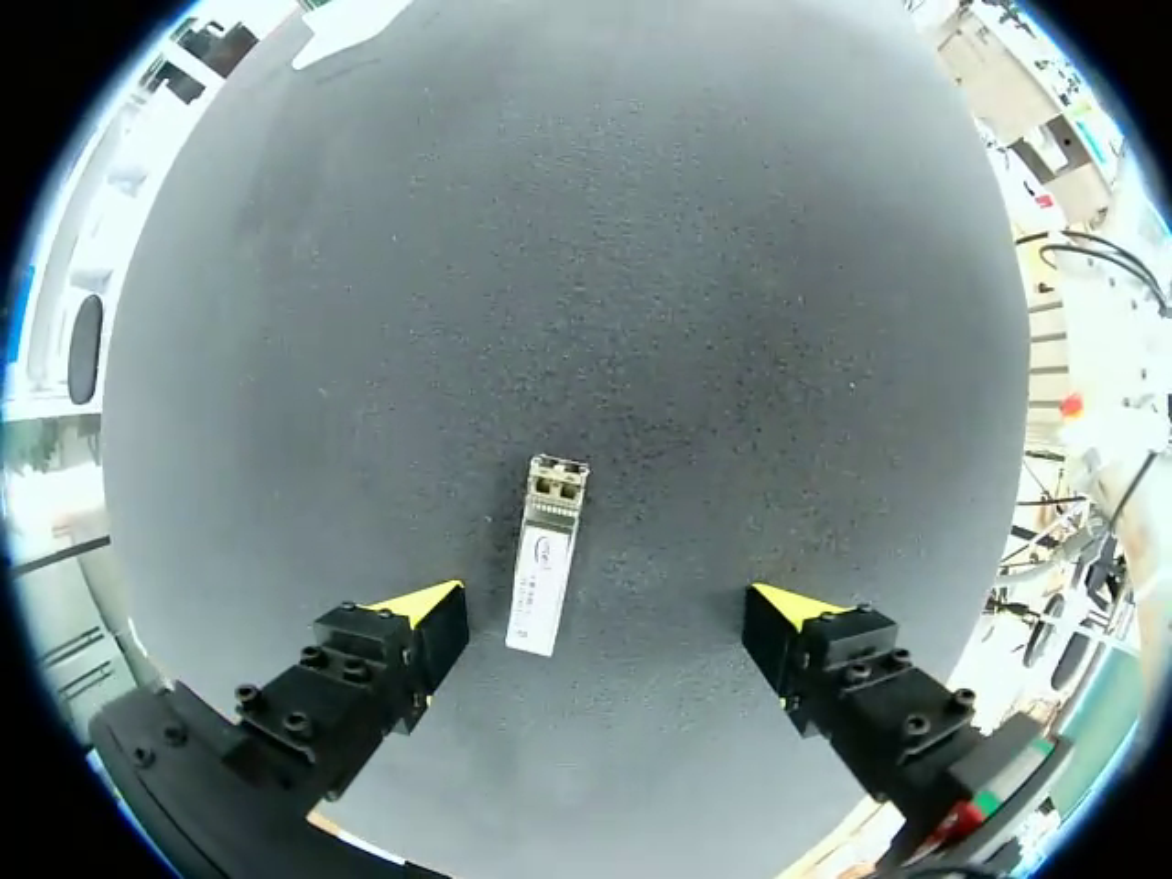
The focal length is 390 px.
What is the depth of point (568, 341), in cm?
9.8
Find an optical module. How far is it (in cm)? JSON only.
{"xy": [546, 579], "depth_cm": 9.3}
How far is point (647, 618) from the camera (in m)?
0.101
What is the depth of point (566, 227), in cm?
9.5
